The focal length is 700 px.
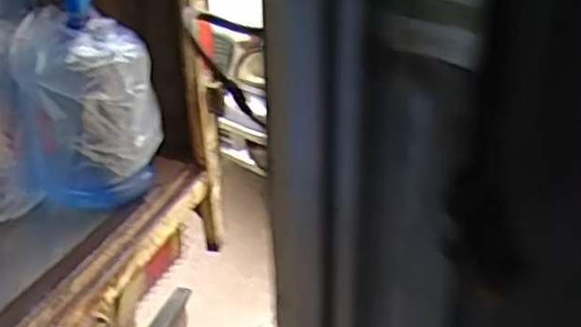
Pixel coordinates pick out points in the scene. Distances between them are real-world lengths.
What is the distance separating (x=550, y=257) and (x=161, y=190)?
122.9 centimetres

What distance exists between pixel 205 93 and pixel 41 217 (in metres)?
0.53

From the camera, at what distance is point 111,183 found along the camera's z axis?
5.373 ft

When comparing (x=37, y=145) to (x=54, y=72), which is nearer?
(x=54, y=72)

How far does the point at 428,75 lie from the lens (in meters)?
0.60

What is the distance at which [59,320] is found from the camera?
128.6 cm

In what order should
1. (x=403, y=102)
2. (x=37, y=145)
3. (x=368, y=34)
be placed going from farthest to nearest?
(x=37, y=145)
(x=403, y=102)
(x=368, y=34)

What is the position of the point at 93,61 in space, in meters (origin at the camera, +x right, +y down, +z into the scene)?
(-0.412, -0.214, 1.453)

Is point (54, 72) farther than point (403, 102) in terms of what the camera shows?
Yes

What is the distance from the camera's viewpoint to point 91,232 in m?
1.56

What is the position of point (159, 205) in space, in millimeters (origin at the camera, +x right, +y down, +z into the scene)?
(-304, 97, 1617)

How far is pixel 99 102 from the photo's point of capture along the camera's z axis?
4.932ft

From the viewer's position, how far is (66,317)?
129.5cm

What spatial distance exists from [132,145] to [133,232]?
0.20 metres

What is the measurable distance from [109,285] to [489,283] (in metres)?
0.99

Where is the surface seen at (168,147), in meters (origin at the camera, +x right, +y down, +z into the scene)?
(-0.323, -0.043, 1.844)

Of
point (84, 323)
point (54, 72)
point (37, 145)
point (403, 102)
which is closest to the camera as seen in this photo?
point (403, 102)

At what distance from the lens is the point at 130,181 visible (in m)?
1.67

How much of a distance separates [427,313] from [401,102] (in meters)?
0.20

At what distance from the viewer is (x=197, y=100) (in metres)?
1.75

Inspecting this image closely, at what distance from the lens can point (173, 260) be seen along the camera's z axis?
1768 mm

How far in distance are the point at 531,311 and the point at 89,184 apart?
1.25 meters

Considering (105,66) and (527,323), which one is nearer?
(527,323)
